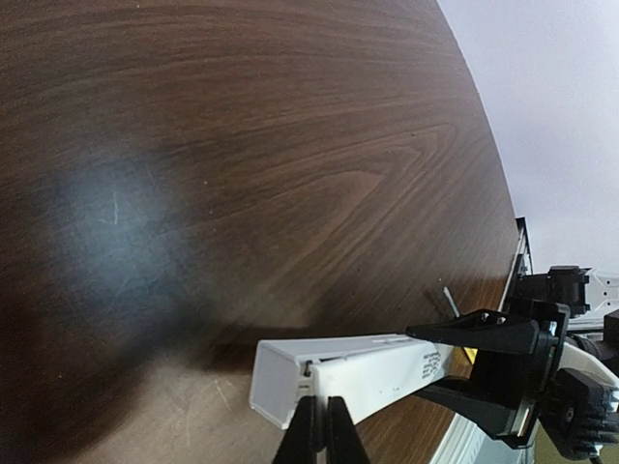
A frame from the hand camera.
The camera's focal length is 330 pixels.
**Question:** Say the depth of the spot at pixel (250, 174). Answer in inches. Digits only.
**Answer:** 6.3

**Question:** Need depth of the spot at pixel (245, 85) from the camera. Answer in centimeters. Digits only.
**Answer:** 16.4

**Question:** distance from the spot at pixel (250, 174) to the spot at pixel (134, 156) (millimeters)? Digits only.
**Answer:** 59

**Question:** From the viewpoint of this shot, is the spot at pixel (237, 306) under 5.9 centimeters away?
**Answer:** no

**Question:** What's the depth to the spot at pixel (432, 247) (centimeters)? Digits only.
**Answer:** 29.2

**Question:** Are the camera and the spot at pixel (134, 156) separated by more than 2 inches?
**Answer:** yes

